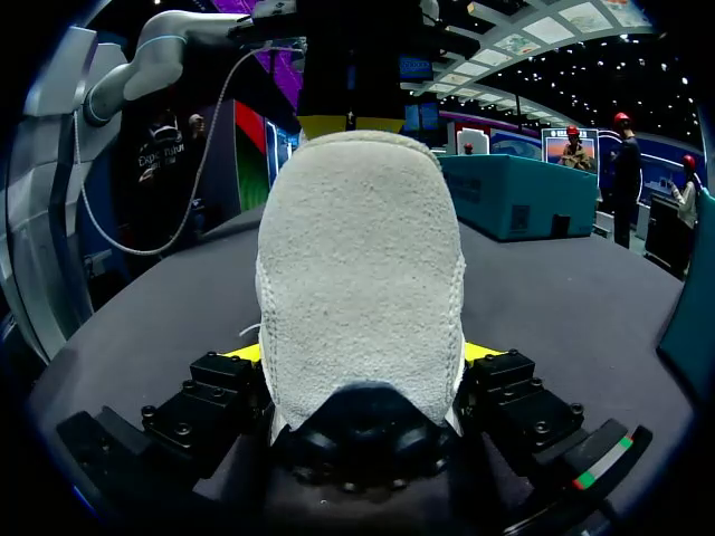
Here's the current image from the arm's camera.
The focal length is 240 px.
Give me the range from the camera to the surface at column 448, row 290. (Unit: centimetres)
roughly 6.4 cm
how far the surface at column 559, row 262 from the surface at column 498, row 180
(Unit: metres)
roughly 0.160 m
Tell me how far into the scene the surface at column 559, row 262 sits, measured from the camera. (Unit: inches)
roughly 9.9 in
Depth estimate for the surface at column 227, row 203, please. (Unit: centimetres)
roughly 378.3 cm
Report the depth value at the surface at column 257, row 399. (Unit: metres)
roughly 0.074 m
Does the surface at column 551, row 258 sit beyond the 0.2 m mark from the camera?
yes
